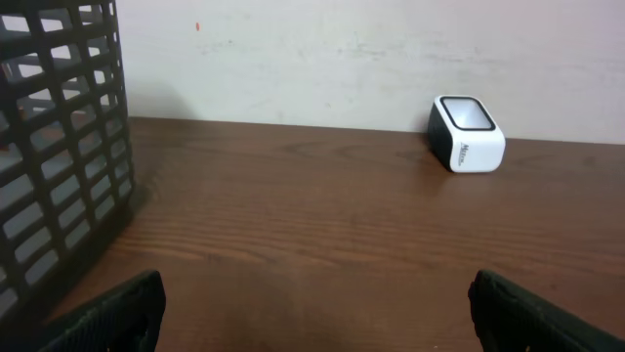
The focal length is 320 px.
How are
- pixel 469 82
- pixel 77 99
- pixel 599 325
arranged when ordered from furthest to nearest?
pixel 469 82 → pixel 599 325 → pixel 77 99

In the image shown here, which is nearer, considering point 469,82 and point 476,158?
point 476,158

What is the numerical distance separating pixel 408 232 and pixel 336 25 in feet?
1.128

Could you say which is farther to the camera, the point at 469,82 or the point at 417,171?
the point at 469,82

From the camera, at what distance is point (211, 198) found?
0.401 meters

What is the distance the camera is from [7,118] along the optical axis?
0.193 meters

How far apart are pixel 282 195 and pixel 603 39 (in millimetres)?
587

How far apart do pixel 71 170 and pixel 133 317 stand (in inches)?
8.88

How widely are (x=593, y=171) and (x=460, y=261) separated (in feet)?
1.227

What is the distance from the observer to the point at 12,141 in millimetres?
197

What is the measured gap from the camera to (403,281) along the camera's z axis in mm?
308

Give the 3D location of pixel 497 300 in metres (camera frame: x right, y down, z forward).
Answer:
(0.047, 0.032, 0.081)

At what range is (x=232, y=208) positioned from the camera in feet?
1.268

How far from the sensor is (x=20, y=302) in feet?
0.738

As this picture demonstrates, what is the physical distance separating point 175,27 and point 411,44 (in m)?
0.389

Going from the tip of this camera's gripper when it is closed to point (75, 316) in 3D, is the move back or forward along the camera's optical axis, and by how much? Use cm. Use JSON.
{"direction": "back", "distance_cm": 3.0}

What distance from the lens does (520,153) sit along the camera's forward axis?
566mm

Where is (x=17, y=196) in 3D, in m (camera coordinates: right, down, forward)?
(-0.198, 0.013, 0.209)

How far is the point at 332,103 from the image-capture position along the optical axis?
22.68 inches

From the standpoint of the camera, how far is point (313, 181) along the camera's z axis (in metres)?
0.449

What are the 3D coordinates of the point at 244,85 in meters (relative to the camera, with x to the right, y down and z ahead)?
(-0.123, -0.161, 0.560)

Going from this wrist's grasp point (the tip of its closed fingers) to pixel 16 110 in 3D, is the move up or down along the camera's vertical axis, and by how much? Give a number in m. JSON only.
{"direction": "up", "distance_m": 0.075}

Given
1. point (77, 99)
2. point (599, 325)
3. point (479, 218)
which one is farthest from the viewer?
point (479, 218)

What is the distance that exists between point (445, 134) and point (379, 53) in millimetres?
175

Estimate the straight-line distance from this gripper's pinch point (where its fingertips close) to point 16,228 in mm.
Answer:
234

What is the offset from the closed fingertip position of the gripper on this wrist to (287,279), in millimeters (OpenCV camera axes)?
(-24, 64, 206)

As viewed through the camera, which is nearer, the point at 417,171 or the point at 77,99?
the point at 77,99
